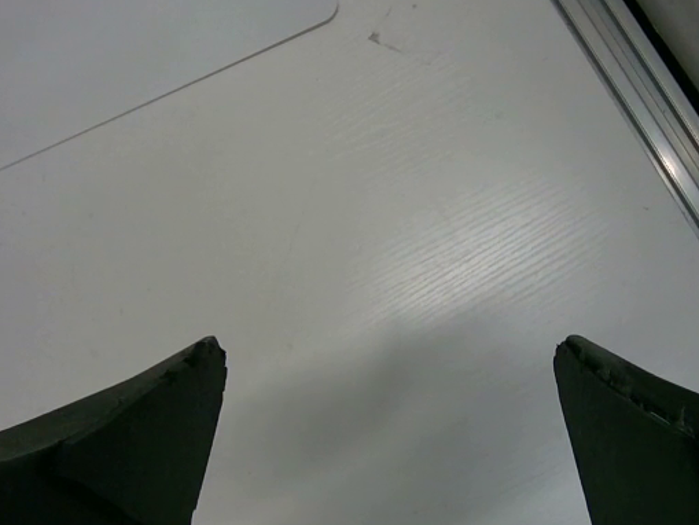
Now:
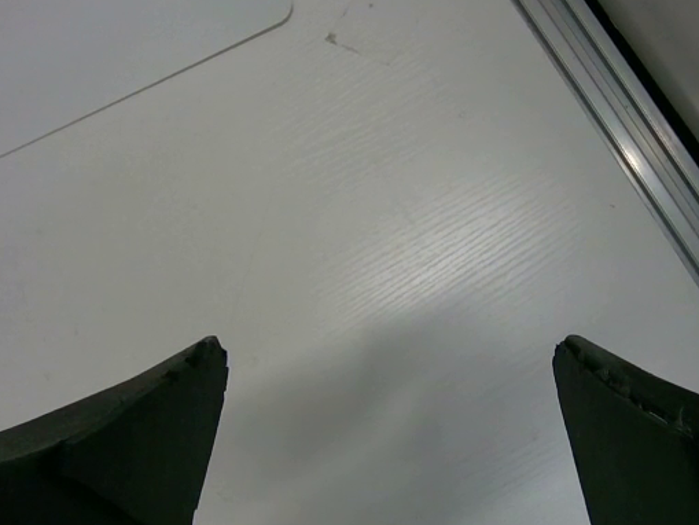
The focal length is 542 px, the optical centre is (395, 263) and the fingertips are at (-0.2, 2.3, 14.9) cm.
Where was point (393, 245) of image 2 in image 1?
[427, 240]
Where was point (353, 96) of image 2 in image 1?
[393, 94]
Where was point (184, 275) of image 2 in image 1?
[224, 263]
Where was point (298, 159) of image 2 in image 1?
[338, 154]
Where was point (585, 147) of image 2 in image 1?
[621, 150]
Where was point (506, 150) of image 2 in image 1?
[541, 151]
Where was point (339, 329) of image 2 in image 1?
[372, 319]
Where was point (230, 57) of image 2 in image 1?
[277, 52]
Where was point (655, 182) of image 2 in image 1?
[691, 187]
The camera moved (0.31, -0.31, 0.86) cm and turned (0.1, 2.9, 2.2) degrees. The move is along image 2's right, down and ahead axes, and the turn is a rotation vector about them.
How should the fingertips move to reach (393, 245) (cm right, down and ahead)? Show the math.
Same point in image 1: (427, 240)
Lens distortion: small
Corrected for the turn = (427, 240) rotated by (-0.1, -2.9, -2.2) degrees = (399, 240)
Disparity in x = 399 - 393 = 6 px, too small to triangulate
Depth ≈ 31.6 cm
Right of the camera = (x - centre x) * depth / focal length = (393 - 395) * 31.6 / 542 = -0.1 cm
Down from the camera = (y - centre y) * depth / focal length = (245 - 263) * 31.6 / 542 = -1.0 cm
Offset = (right, down, depth) - fingertips = (-0.1, -1.0, 31.6) - (-0.2, 2.3, 14.9) = (0.1, -3.3, 16.7) cm
Between the fingers? no
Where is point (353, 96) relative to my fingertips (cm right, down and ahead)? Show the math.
Same point in image 1: (393, 94)
Lens distortion: small
Corrected for the turn = (393, 94) rotated by (-0.1, -2.9, -2.2) degrees = (359, 95)
Disparity in x = 359 - 353 = 6 px, too small to triangulate
Depth ≈ 32.3 cm
Right of the camera = (x - centre x) * depth / focal length = (353 - 395) * 32.3 / 542 = -2.5 cm
Down from the camera = (y - centre y) * depth / focal length = (96 - 263) * 32.3 / 542 = -10.0 cm
Offset = (right, down, depth) - fingertips = (-2.5, -10.0, 32.3) - (-0.2, 2.3, 14.9) = (-2.3, -12.3, 17.4) cm
Between the fingers? no
